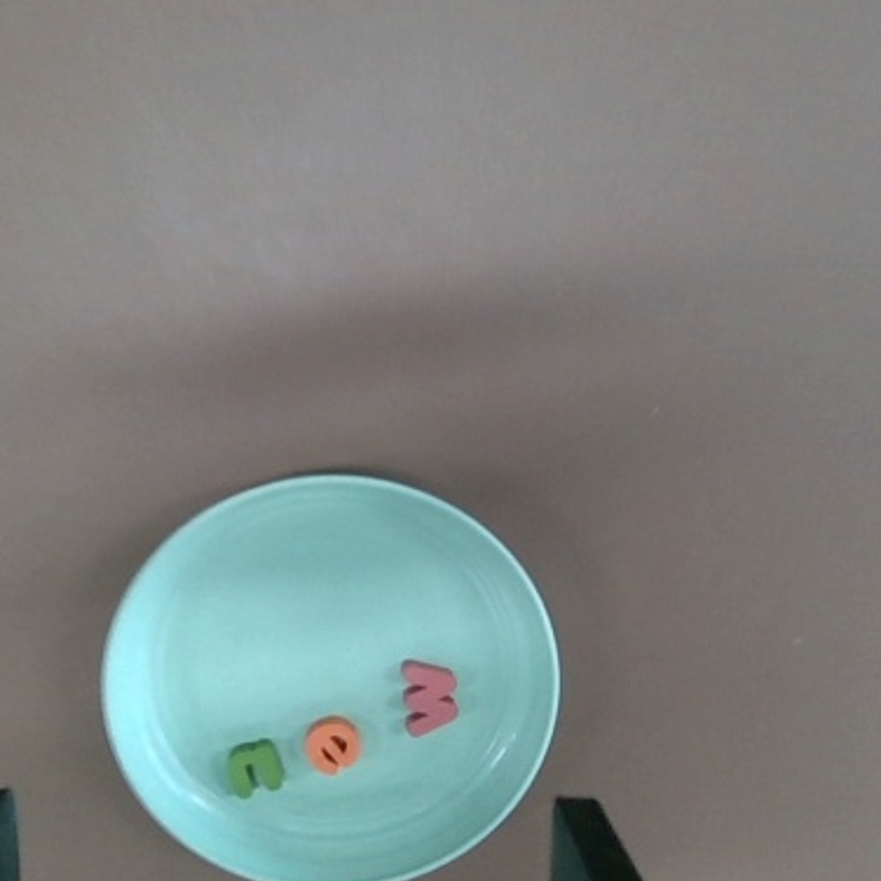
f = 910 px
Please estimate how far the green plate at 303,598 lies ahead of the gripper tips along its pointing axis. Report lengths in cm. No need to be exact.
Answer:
24 cm
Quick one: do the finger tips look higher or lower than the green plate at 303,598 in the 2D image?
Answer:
lower
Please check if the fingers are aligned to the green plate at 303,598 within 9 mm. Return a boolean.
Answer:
false
